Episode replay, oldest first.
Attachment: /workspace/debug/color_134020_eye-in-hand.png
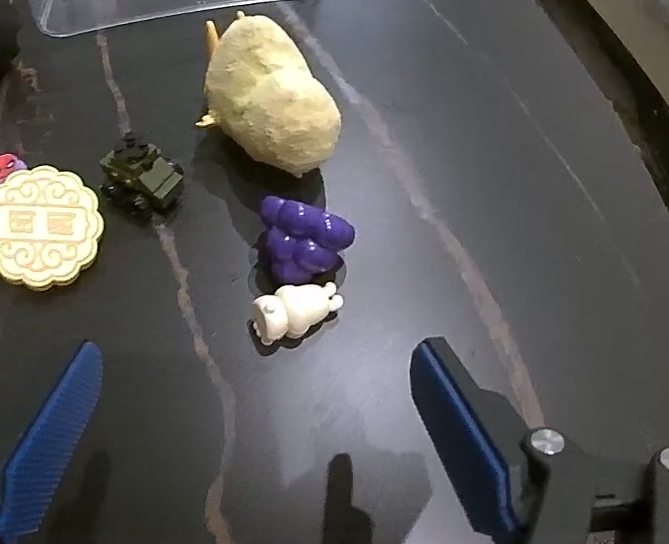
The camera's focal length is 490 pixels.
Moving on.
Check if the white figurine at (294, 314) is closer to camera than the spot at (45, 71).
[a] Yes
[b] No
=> a
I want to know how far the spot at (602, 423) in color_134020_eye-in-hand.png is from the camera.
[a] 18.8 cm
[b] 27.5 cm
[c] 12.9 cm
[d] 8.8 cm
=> a
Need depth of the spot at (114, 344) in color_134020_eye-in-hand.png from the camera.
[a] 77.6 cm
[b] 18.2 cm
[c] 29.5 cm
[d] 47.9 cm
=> b
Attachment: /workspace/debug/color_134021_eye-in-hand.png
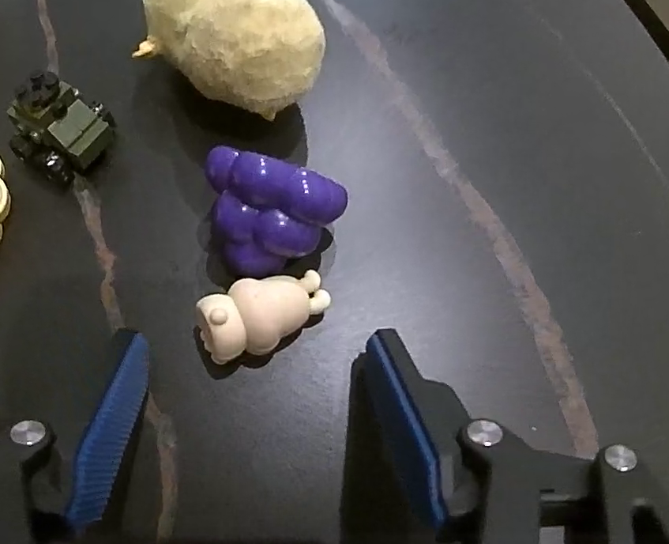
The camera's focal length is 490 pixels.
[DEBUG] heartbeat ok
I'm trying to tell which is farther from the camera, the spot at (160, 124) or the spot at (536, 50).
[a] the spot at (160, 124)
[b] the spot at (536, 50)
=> b
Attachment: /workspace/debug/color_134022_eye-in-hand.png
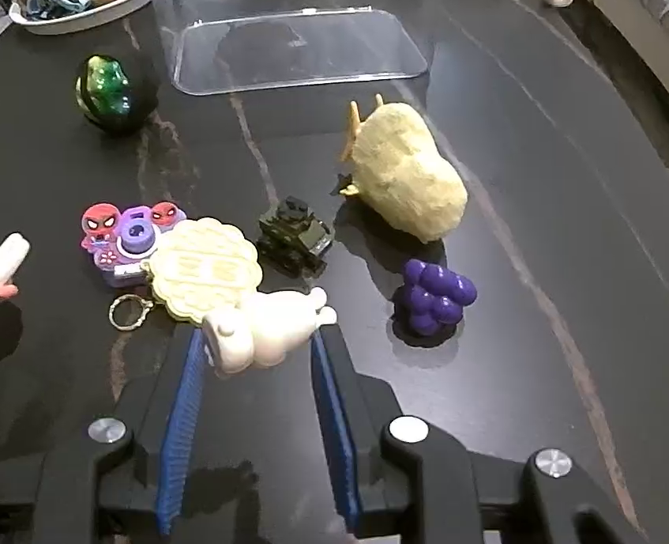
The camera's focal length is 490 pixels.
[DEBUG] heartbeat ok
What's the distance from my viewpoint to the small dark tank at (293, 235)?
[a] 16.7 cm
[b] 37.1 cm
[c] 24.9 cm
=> c
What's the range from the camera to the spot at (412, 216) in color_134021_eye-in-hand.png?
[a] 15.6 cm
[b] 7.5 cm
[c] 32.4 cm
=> a
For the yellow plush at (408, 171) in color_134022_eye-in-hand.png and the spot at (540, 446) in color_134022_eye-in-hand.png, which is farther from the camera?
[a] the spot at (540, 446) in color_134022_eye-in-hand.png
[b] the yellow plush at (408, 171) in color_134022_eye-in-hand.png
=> b
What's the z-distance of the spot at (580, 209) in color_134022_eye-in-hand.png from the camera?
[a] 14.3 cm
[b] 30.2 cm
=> b
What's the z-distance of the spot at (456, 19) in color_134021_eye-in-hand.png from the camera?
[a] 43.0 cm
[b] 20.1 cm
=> b
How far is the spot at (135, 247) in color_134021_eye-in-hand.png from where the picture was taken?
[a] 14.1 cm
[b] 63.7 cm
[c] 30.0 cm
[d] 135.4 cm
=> a
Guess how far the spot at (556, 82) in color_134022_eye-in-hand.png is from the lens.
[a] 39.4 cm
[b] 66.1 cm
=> a
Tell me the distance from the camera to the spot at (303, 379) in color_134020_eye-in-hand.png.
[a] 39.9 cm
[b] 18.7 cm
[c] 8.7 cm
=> b
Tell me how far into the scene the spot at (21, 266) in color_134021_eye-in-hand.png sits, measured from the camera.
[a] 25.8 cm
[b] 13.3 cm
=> b
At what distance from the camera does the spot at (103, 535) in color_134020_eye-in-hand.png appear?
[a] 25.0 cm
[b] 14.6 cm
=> b
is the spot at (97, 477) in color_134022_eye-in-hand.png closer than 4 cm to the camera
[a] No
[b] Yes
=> a
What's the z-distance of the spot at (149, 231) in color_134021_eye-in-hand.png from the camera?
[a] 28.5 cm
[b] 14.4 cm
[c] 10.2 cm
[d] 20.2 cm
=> b
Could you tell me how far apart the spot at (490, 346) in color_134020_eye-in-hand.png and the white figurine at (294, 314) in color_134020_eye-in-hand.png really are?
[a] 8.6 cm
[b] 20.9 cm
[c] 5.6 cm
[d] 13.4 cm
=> a
